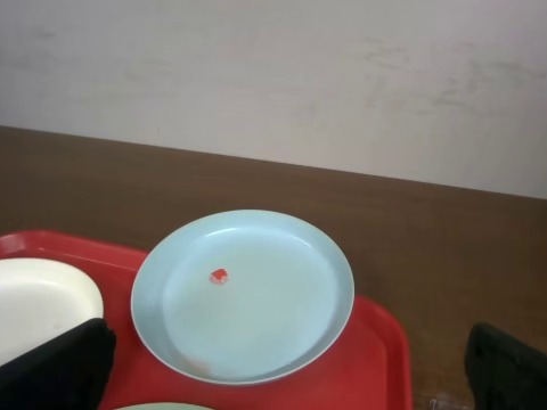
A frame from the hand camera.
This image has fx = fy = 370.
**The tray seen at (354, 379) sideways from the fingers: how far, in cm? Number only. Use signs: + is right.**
+5.0

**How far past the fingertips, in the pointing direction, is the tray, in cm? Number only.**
12.5

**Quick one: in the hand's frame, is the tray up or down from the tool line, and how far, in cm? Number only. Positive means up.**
-16.4

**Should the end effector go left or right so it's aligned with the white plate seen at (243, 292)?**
left

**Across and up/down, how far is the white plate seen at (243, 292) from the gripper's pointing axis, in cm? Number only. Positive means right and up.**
(-4.1, -14.1)

